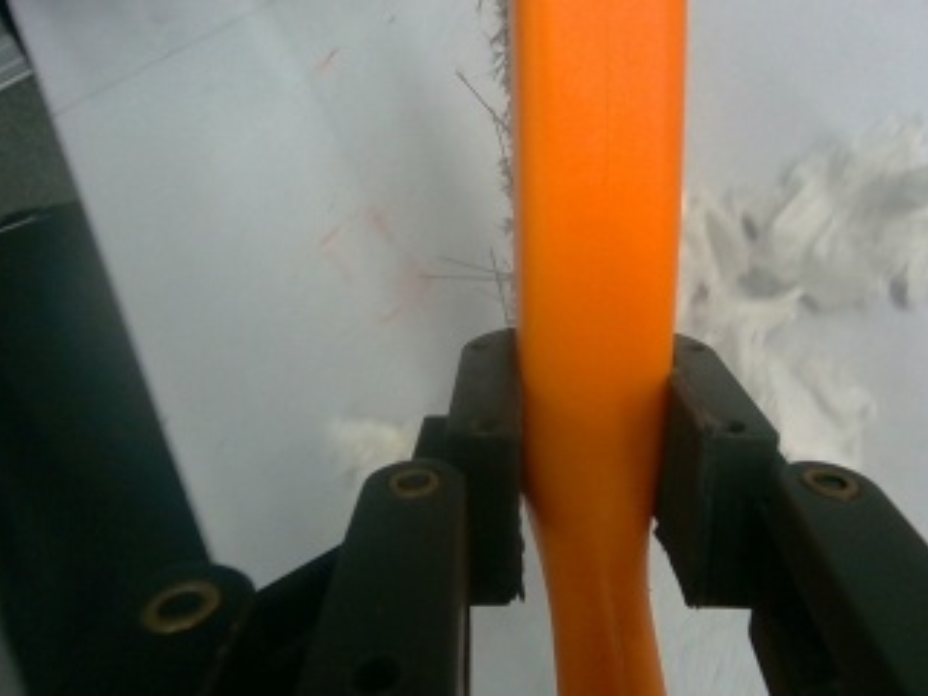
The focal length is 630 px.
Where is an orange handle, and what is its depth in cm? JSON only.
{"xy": [598, 65], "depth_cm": 7.8}
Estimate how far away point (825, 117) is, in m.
0.238
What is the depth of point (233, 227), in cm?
25.1
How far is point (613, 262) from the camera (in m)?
0.084
